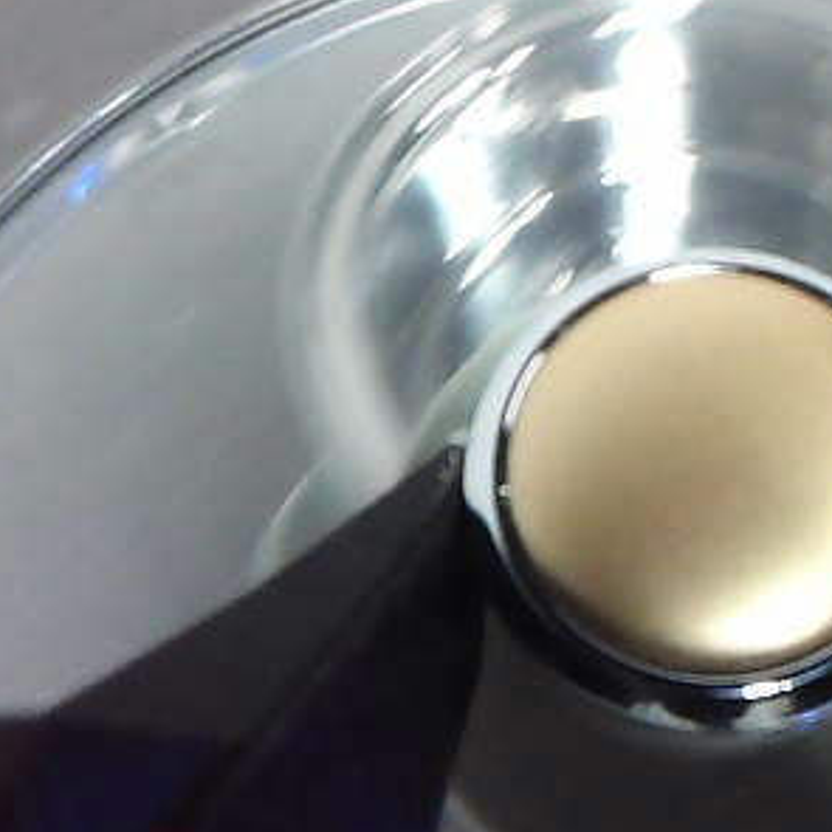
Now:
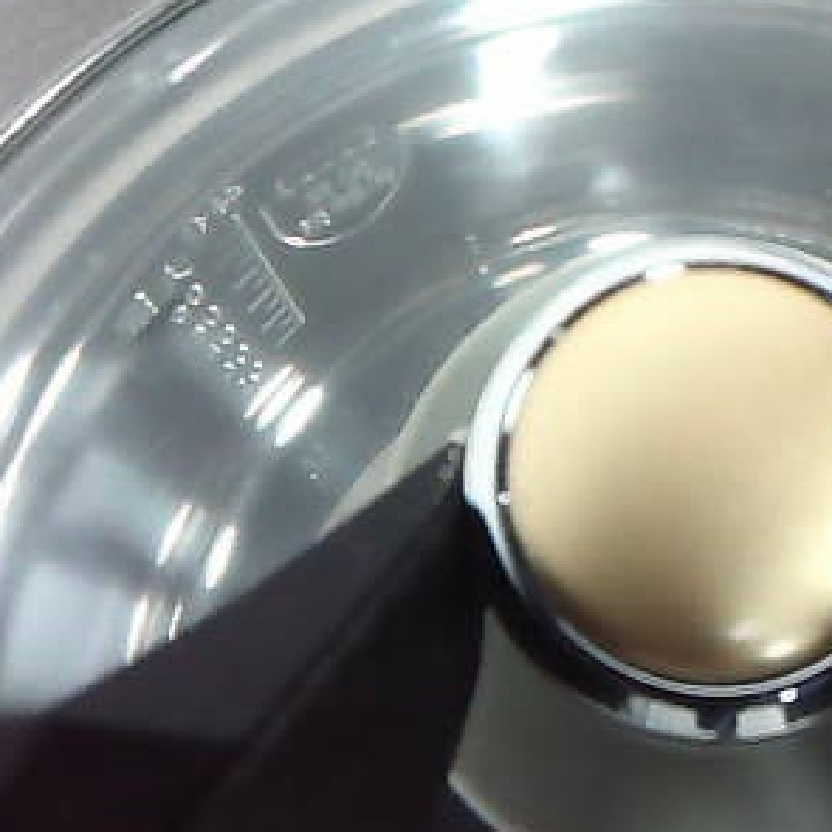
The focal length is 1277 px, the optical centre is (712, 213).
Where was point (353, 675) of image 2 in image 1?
on the gripper
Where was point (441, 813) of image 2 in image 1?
on the gripper
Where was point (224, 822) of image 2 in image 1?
on the gripper
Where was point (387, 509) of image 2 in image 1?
on the gripper
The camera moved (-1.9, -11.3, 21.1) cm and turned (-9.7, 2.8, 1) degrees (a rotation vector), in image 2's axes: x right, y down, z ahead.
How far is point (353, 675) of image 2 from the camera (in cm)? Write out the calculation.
Same point in image 1: it moves with the camera, so can't triangulate
Depth by eye: about 8.9 cm
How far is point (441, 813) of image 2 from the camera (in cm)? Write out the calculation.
Same point in image 1: it moves with the camera, so can't triangulate
Depth by eye: about 11.4 cm
